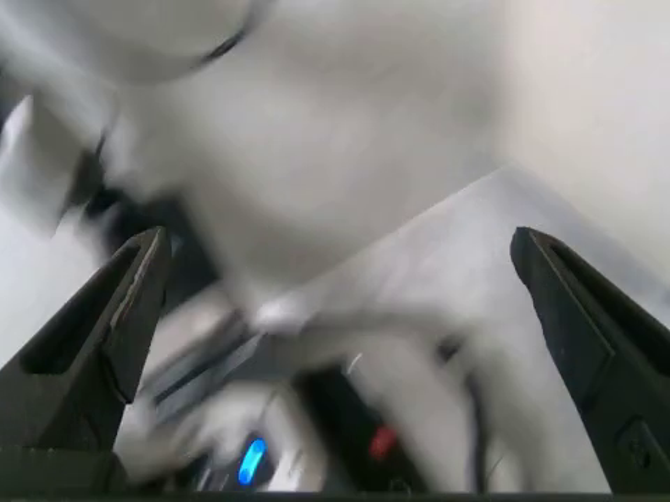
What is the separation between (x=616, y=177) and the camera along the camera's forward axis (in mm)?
560

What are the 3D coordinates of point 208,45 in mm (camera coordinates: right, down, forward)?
(-166, -270, 589)

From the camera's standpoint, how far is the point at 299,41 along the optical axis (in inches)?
24.07

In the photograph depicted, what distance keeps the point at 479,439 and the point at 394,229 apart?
45.6 centimetres

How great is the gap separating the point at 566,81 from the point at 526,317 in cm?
45.1

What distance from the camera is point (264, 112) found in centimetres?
68.7

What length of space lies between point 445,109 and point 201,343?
557 mm

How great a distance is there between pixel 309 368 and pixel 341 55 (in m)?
0.556

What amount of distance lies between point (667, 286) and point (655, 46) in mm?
302

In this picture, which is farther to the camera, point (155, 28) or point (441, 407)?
point (441, 407)

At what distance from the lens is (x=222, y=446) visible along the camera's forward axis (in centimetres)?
58.7

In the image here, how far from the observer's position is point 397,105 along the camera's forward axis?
0.747 meters

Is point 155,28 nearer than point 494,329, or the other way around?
point 155,28

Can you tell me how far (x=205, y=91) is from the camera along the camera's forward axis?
0.638 m

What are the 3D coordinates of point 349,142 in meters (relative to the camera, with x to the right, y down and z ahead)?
(0.024, -0.180, 0.765)

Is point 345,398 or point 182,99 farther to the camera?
point 345,398

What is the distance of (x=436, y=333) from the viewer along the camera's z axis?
90.5 cm

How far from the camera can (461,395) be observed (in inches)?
32.49

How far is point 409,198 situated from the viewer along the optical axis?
3.082ft

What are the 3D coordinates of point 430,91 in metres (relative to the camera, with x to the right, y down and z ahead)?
(0.156, -0.261, 0.754)

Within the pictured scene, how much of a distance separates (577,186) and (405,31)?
326mm
